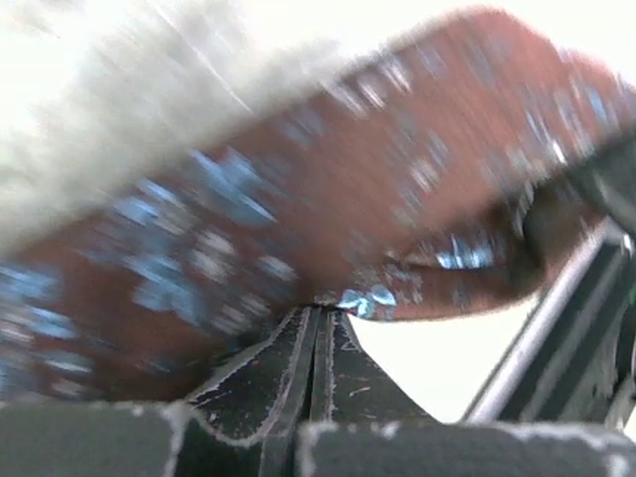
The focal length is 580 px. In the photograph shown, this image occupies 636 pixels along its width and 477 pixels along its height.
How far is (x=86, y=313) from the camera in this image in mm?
106

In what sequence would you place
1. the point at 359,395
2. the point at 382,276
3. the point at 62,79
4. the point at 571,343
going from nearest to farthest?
the point at 359,395, the point at 62,79, the point at 382,276, the point at 571,343

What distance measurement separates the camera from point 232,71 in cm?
13.0

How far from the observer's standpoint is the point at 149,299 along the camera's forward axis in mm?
111

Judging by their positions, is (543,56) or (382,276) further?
(382,276)

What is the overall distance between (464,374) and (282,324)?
0.106 metres

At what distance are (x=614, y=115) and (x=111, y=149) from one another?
10.1cm

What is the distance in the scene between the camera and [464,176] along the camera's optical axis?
0.120 meters

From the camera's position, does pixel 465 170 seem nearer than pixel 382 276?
Yes

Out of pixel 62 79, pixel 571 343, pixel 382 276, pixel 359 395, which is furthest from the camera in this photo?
pixel 571 343

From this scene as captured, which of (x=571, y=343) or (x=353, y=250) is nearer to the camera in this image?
(x=353, y=250)

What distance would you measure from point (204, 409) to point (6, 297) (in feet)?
0.153

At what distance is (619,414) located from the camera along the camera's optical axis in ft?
0.932

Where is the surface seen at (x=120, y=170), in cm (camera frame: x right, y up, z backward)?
(-4.0, 1.4, -11.8)

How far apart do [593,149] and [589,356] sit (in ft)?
0.565

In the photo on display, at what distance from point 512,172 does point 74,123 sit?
0.087 metres

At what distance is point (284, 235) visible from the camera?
11.7 centimetres

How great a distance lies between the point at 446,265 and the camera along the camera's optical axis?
0.488ft

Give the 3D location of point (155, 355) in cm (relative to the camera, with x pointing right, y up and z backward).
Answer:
(-3.1, -2.3, -11.3)

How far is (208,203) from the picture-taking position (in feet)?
0.377

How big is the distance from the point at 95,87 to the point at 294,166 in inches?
1.60

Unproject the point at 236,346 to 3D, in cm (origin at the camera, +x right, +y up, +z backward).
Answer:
(-1.7, -2.2, -12.1)

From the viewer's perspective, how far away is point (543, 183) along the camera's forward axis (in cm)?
12.9
